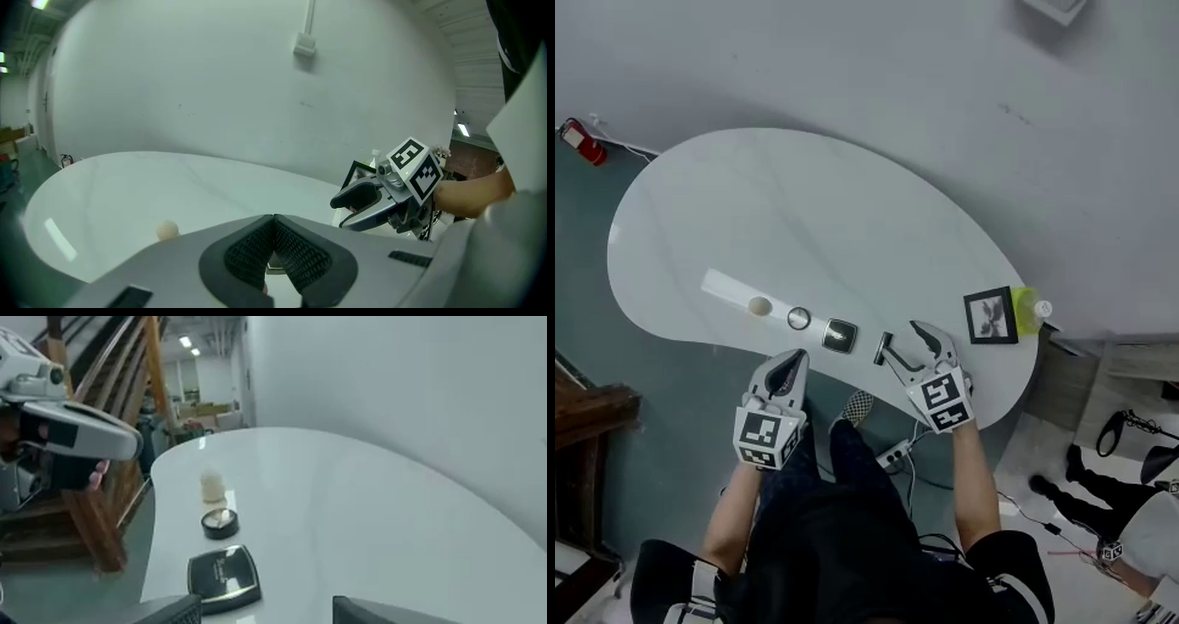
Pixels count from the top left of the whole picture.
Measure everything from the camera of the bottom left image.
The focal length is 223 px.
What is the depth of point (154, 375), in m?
2.592
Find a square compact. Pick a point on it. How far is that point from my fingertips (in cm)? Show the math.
Where the fingertips would meet: at (254, 595), depth ≈ 10.7 cm
Square compact: at (227, 576), depth ≈ 20.4 cm
Ahead = object depth - fingertip depth = 20.4 - 10.7 = 9.7 cm
Right of the fingertips ≈ -3.3 cm
Down from the fingertips ≈ 2.9 cm
Total distance = √(ahead² + right² + down²) = √(9.7² + (-3.3)² + 2.9²) = 10.6 cm
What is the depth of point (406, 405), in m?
0.488
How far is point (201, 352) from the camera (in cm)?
382.6
